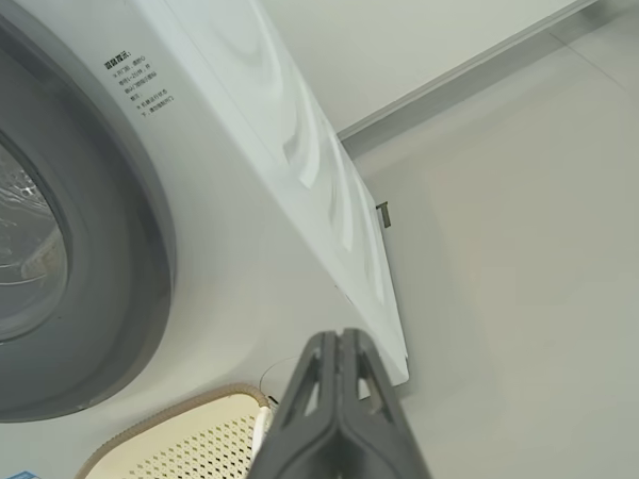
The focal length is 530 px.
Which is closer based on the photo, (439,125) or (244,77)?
(244,77)

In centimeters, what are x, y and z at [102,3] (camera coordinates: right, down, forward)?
(-14.3, -15.6, 36.5)

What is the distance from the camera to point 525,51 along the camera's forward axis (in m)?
1.124

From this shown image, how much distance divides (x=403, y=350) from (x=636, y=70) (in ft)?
2.134

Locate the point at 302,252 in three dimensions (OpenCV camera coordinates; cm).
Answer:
(-1.5, 1.3, 48.6)

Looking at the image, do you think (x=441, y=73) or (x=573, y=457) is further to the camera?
(x=441, y=73)

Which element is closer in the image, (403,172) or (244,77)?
(244,77)

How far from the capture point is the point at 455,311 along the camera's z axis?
2.247 feet

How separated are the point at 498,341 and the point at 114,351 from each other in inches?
16.57

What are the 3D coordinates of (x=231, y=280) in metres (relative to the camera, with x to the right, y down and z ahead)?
(-0.084, 0.040, 0.504)

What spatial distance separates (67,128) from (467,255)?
0.547m

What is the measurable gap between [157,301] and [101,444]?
30.6 centimetres

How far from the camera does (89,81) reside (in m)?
0.386

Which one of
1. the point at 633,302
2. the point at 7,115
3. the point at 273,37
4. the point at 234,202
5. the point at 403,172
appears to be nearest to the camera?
the point at 7,115

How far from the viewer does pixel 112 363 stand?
0.512 meters

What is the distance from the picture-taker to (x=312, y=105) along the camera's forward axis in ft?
2.428

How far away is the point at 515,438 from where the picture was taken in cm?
51.3

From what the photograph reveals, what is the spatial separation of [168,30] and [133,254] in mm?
175

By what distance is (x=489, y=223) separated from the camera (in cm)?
78.1

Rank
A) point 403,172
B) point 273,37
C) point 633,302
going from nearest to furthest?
point 633,302
point 273,37
point 403,172

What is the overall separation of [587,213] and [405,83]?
0.491m

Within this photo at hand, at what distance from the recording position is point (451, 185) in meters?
0.901

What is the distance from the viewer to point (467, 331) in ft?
2.131
